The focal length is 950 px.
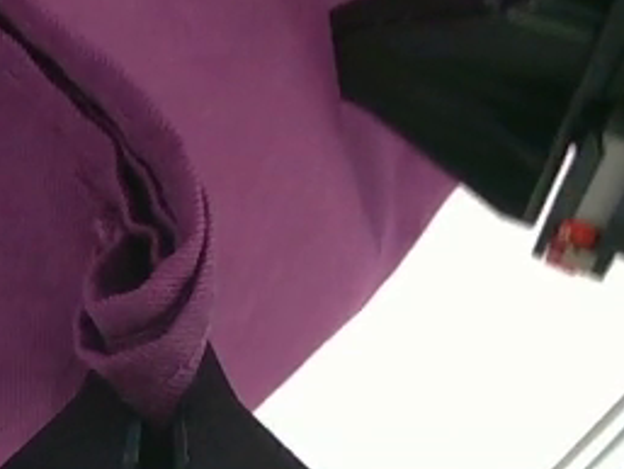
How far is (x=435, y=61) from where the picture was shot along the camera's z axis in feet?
0.769

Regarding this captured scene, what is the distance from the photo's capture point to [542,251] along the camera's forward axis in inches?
9.23

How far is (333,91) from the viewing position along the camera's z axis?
0.260 meters

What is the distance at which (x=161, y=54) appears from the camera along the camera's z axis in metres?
0.221

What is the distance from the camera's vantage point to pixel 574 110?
0.214 m

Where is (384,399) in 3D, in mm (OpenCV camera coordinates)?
(27, 64, 382)

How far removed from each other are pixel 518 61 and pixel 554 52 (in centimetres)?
1.2

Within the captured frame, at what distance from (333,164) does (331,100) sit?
19 mm

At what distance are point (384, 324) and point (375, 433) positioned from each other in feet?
0.167

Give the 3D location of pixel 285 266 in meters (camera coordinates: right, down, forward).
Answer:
(-0.008, 0.009, 0.273)

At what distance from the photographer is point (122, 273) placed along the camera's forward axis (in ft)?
0.403

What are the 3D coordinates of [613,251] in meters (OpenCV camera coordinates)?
(0.066, 0.004, 0.222)

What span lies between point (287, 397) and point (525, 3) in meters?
0.189

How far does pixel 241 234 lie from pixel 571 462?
0.299 m

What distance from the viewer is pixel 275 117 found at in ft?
0.821

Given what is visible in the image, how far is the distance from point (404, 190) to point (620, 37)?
13.1 centimetres

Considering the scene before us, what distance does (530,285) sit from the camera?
1.358 feet

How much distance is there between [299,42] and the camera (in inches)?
9.72
